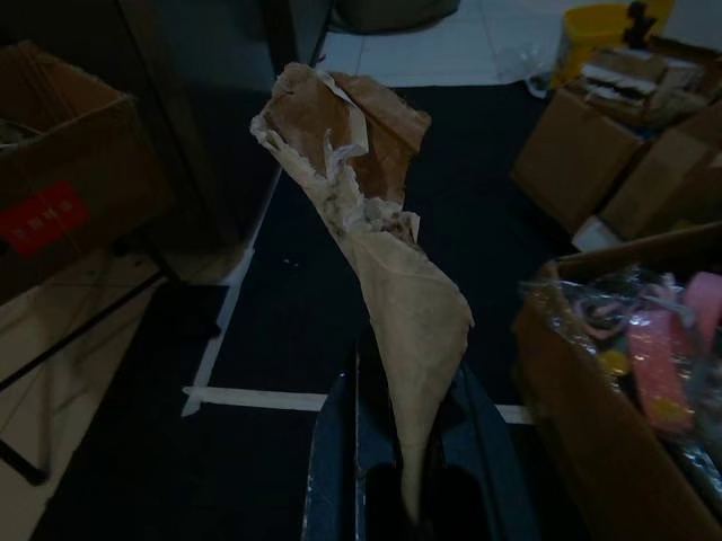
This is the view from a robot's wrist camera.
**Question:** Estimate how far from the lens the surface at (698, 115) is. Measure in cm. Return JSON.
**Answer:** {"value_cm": 91.9}

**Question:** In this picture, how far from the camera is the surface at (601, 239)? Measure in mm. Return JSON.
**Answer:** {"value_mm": 971}

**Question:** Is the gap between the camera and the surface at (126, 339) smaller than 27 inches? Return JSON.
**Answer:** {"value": false}

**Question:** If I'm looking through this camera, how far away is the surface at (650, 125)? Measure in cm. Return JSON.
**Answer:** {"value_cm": 92.1}

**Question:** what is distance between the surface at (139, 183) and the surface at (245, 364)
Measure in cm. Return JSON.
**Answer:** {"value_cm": 44.7}

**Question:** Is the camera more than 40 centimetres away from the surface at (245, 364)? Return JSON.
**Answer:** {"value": true}

